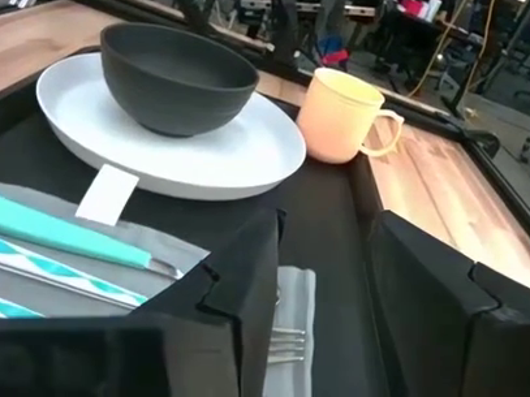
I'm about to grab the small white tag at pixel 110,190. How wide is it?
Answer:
It's about 0.026 metres across.
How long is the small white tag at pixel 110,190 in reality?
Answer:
It's about 0.038 metres long.
